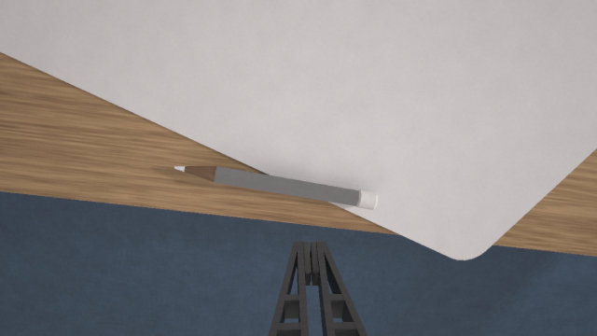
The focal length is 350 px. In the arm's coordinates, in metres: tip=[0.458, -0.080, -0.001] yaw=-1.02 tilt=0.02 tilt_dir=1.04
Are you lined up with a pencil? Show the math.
Pencil: at (284, 186)
Where the gripper would land: (305, 197)
Gap right in the image ~ -0.011 m
Gap up in the image ~ 0.008 m
Image right, in the arm's axes = (cos(yaw), sin(yaw)) = (cos(-1.02), sin(-1.02)) = (0.523, -0.852)
Image up, in the arm's axes = (-sin(yaw), cos(yaw)) = (0.852, 0.523)
Move = gap right * image right + gap up * image up = -0.011 * (0.523, -0.852) + 0.008 * (0.852, 0.523) = (0.001, 0.014) m
New position = tip + move = (0.458, -0.080) + (0.001, 0.014) = (0.459, -0.066) m
Length of the move = sqrt(0.001**2 + 0.014**2) = 0.014 m
Lined up (within 0.02 m)? 0.014 < 0.02, so yes
